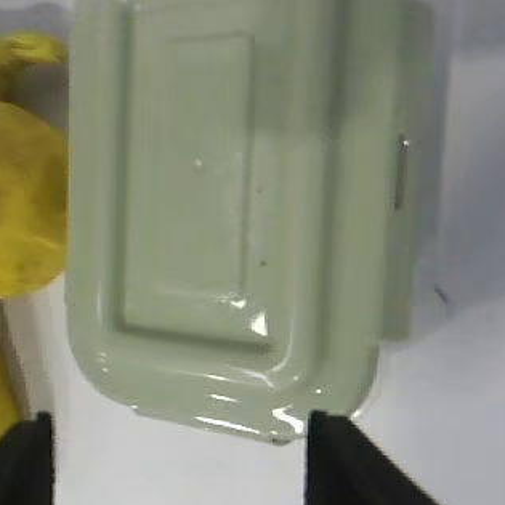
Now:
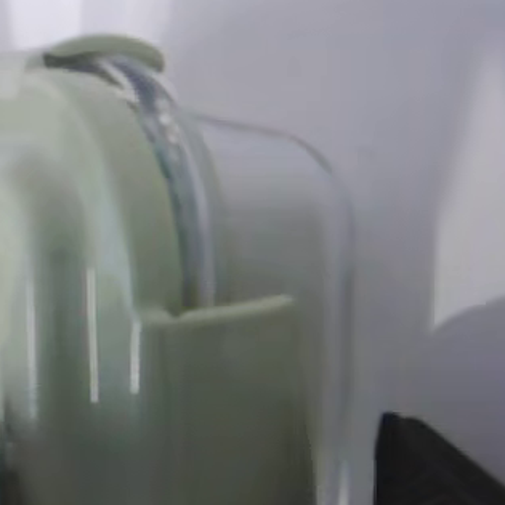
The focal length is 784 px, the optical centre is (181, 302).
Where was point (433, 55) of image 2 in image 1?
out of view
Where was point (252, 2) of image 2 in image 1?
out of view
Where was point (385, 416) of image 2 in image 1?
on the gripper
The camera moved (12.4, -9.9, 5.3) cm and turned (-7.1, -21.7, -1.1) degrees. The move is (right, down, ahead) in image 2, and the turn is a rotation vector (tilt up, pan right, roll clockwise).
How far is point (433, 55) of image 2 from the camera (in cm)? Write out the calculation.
Same point in image 1: out of view, so can't triangulate
Depth ≈ 12.1 cm
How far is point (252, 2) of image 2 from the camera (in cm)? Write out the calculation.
Same point in image 1: out of view, so can't triangulate
Depth ≈ 15.2 cm
